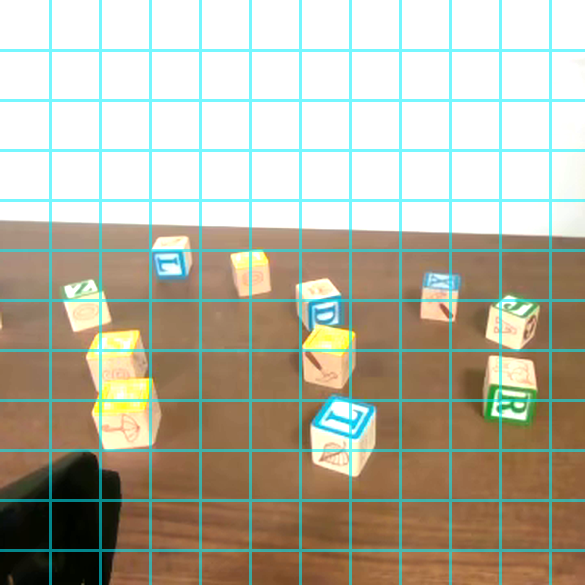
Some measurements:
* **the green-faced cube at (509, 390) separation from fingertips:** 26.5 cm
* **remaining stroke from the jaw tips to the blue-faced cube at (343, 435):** 16.6 cm
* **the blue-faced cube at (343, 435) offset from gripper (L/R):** Left by 1.2 cm
